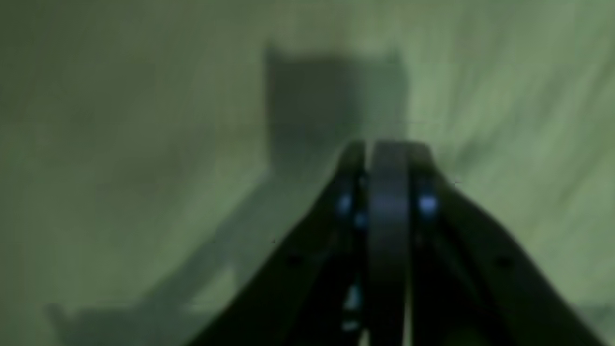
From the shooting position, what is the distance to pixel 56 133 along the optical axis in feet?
0.481

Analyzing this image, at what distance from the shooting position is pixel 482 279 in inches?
2.83

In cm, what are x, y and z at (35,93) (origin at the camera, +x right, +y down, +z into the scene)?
(-6.6, -1.9, 14.4)

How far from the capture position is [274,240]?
0.154 meters

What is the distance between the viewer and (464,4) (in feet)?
0.437

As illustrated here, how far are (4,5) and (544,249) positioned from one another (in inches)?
6.26

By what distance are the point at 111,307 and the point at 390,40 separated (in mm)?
111

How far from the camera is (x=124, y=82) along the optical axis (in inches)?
5.60

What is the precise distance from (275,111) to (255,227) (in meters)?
0.034

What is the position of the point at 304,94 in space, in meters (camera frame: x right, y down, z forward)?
(0.000, -0.020, 0.141)

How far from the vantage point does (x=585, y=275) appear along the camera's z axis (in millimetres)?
156

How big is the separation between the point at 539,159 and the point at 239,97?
8.7 centimetres

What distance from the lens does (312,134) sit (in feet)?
0.474

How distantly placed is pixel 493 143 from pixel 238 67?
0.073m

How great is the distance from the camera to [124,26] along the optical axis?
13.8 centimetres

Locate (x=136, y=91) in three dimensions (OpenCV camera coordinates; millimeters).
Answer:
(-42, -20, 143)

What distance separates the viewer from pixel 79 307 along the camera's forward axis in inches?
6.34
